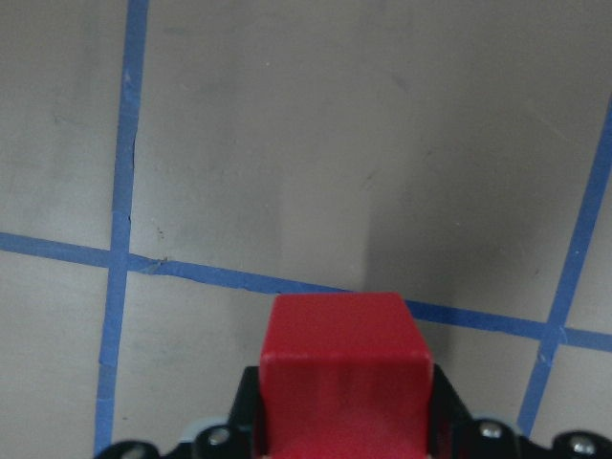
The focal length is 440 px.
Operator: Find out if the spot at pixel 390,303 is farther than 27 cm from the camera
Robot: No.
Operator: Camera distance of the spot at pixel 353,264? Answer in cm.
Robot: I'd say 23.4 cm.
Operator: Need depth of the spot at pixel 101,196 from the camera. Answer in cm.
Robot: The depth is 23.0 cm.
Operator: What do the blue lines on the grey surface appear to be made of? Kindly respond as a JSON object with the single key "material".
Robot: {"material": "adhesive tape"}
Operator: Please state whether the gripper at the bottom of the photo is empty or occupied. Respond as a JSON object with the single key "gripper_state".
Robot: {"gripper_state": "occupied"}
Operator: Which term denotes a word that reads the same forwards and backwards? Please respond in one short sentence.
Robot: Such a word is called a palindrome.
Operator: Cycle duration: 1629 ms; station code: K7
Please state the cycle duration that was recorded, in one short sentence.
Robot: The recorded cycle duration is 1629 ms.
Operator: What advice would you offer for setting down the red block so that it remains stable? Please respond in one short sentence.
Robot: Lower it slowly until one flat face rests fully on the surface, and only then release it.
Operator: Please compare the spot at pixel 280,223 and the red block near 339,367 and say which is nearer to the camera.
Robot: Should be the red block near 339,367.
